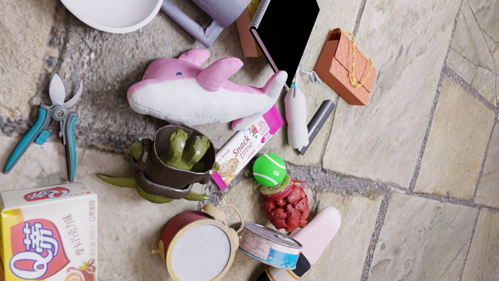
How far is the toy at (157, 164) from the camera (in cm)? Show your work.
Edges: (96, 174), (218, 165)
Real size ≈ 18.1 cm
Apparent size = √((218 − 96)² + (174 − 165)²) = 122 px
Focal length ≈ 360 px
Distance from the camera = focal length × real size ÷ apparent size = 360 × 18.1 ÷ 122 = 53.4 cm
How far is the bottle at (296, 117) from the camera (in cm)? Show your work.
Edges: (293, 86), (298, 148)
Real size ≈ 13.0 cm
Apparent size = √((298 − 293)² + (148 − 86)²) = 62 px
Distance from the camera = focal length × real size ÷ apparent size = 360 × 13.0 ÷ 62 = 75.5 cm
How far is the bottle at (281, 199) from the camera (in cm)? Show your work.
Edges: (286, 174), (287, 232)
Real size ≈ 12.1 cm
Apparent size = √((287 − 286)² + (232 − 174)²) = 58 px
Distance from the camera = focal length × real size ÷ apparent size = 360 × 12.1 ÷ 58 = 75.1 cm
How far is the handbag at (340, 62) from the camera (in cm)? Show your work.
Edges: (323, 46), (371, 90)
Real size ≈ 15.2 cm
Apparent size = √((371 − 323)² + (90 − 46)²) = 65 px
Distance from the camera = focal length × real size ÷ apparent size = 360 × 15.2 ÷ 65 = 84.2 cm
